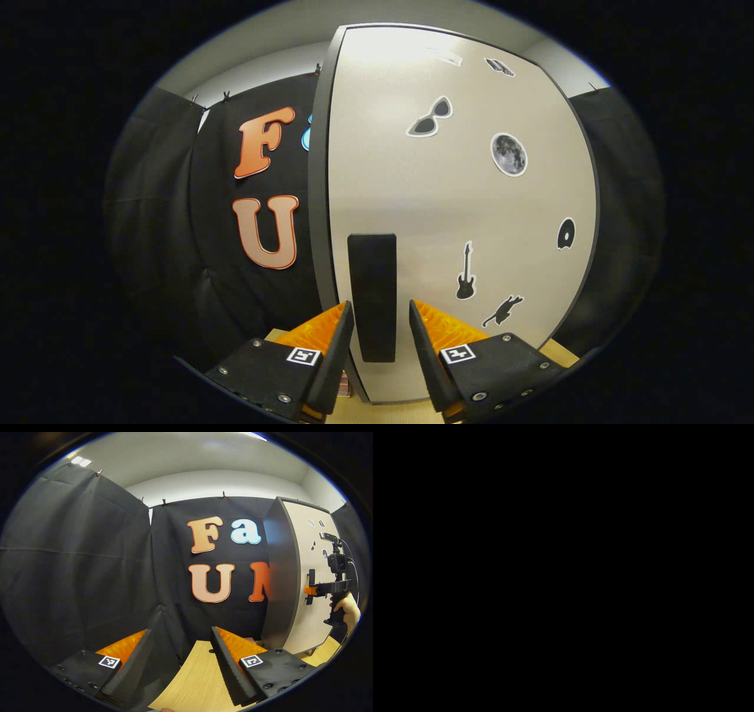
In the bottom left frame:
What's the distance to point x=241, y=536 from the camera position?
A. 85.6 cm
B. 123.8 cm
A. 85.6 cm
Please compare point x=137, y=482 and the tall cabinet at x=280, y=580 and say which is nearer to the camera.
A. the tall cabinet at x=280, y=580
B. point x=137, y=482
A. the tall cabinet at x=280, y=580
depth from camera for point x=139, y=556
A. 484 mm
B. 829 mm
B. 829 mm
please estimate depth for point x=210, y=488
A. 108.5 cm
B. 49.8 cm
A. 108.5 cm
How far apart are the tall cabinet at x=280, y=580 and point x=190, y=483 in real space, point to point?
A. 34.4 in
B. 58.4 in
B. 58.4 in
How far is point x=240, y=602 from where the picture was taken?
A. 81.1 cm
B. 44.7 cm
A. 81.1 cm
